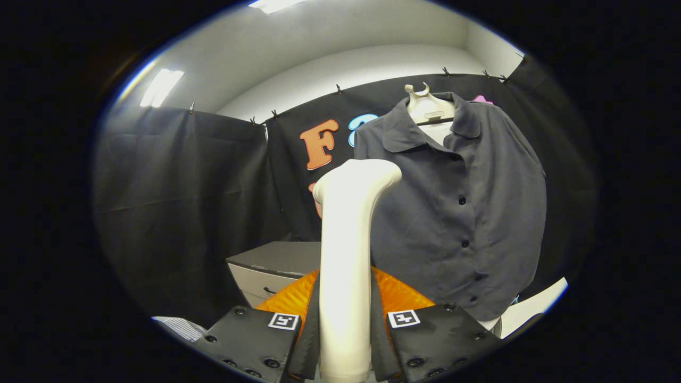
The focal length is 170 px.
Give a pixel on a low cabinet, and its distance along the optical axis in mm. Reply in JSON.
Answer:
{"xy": [276, 266], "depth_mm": 464}

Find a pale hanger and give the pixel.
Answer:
(427,108)

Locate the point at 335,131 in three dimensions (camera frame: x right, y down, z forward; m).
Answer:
(-0.062, -0.497, 1.042)

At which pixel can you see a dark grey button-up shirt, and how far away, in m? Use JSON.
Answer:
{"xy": [468, 213], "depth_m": 0.268}

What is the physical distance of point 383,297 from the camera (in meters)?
0.089

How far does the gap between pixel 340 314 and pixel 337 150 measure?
105.5 centimetres

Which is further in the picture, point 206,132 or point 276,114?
point 276,114

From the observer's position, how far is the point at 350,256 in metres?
0.105

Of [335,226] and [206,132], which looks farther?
[206,132]

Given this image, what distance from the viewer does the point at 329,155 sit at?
1.067 metres

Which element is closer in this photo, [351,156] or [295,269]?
[295,269]

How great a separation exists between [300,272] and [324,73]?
2044 mm

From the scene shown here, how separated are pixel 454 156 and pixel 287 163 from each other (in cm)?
111.3

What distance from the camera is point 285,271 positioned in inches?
16.78

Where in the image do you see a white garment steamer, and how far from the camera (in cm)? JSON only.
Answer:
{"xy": [346, 255], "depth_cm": 10.5}

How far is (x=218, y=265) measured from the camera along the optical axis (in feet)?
2.194

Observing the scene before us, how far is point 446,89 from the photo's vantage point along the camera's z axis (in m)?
0.786

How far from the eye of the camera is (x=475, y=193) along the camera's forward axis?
26.6 centimetres

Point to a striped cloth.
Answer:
(181, 326)

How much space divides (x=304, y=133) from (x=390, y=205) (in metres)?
1.020

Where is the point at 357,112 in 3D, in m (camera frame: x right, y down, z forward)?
(0.078, -0.633, 0.991)

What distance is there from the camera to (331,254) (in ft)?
0.353
